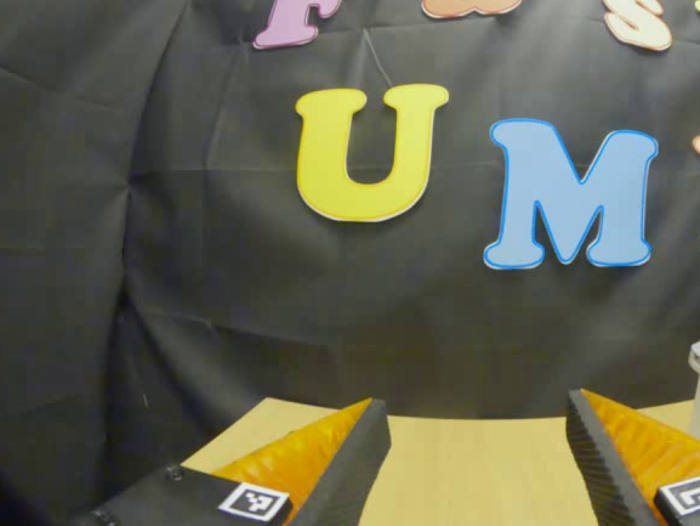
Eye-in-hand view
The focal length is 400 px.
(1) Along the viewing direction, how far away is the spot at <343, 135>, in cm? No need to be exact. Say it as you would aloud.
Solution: seventy-one centimetres
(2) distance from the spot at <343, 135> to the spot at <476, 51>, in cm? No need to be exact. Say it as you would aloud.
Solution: thirty-two centimetres
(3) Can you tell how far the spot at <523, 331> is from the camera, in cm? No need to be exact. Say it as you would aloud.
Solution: sixty-three centimetres
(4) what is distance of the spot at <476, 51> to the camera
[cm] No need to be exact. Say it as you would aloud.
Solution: sixty-two centimetres
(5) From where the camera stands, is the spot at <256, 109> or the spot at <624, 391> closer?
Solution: the spot at <624, 391>
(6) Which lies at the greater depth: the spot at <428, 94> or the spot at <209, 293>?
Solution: the spot at <209, 293>
